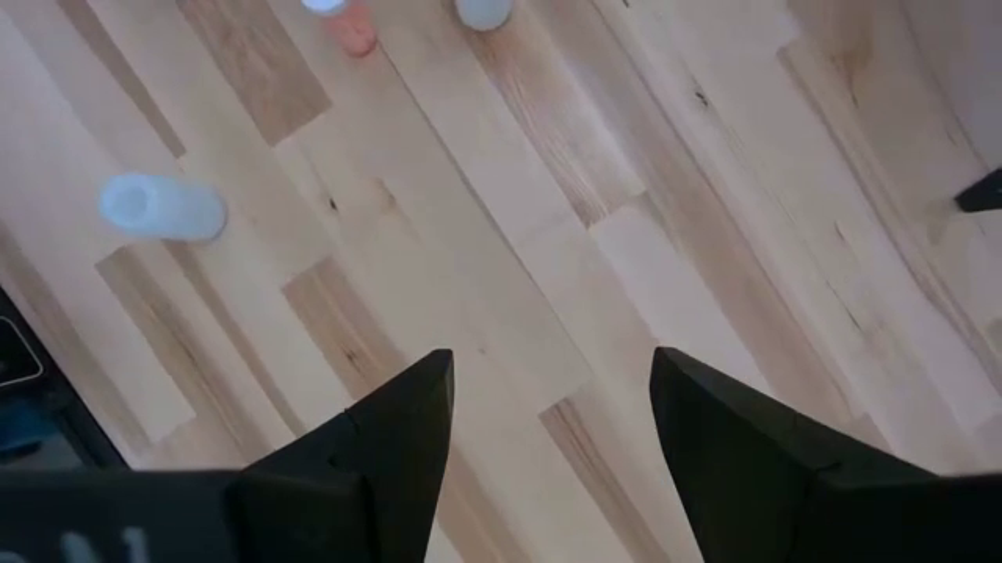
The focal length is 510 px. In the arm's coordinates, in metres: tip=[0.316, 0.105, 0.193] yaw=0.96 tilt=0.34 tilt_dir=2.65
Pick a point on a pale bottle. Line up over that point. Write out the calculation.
Pale bottle: pixel (162, 207)
Where the gripper would land: (536, 309)
Offset right in the picture ≈ -0.189 m
Offset up in the picture ≈ 0.055 m
Picture right, in the arm's axes = (cos(yaw), sin(yaw)) = (cos(0.96), sin(0.96)) = (0.574, 0.819)
Picture up, in the arm's axes = (-sin(yaw), cos(yaw)) = (-0.819, 0.574)
Move = offset right × picture right + offset up × picture up = -0.189 × (0.574, 0.819) + 0.055 × (-0.819, 0.574) = (-0.154, -0.123) m
New position = tip + move = (0.316, 0.105) + (-0.154, -0.123) = (0.162, -0.018) m
Distance to move = √((-0.154)² + (-0.123)²) = 0.197 m
Lined up to begin with (within 0.02 m)? 0.197 ≥ 0.02, so no
